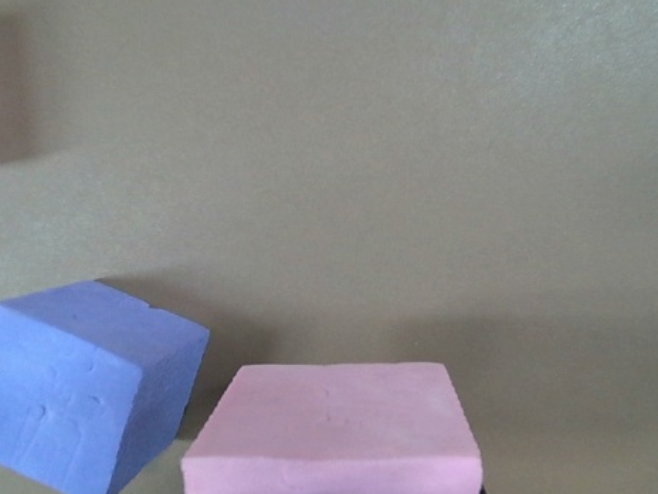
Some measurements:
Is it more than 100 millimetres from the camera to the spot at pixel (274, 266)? Yes
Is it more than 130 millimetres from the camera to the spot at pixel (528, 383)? Yes
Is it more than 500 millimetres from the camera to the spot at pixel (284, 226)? No
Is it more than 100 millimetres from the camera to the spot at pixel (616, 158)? Yes
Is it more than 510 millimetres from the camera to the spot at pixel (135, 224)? No
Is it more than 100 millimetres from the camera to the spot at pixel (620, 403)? Yes
